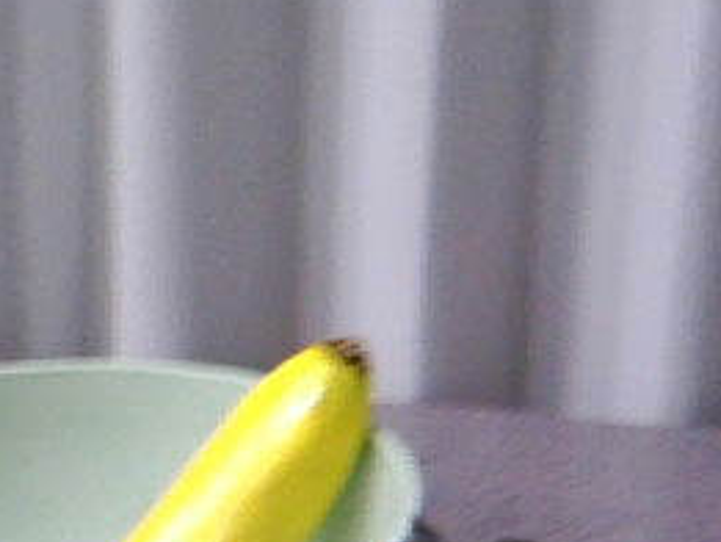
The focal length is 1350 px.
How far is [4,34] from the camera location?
751 mm

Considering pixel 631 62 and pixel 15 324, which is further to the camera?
pixel 15 324

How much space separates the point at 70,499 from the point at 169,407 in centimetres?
4.4

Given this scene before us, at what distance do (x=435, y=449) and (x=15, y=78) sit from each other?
31.3cm

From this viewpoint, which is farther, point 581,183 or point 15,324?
point 15,324

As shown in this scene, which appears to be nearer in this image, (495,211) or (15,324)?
(495,211)

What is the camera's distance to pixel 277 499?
388mm

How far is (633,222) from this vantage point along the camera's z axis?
686 millimetres

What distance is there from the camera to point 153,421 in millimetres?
456

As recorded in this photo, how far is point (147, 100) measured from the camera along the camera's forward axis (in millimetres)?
713

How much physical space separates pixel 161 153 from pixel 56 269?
108 mm

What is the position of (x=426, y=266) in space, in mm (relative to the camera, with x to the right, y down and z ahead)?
(35, -2, 705)

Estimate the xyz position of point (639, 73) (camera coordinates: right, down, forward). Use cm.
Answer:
(13.9, -9.9, 66.7)

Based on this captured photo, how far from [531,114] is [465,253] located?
0.08 meters

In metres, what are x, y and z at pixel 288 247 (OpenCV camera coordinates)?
(-0.039, -0.013, 0.752)

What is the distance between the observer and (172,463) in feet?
1.49

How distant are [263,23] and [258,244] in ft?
0.40

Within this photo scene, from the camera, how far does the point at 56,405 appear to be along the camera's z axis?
456 millimetres

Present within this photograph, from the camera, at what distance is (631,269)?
0.69 m

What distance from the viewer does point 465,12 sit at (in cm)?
67.3

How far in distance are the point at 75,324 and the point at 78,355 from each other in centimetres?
1.8
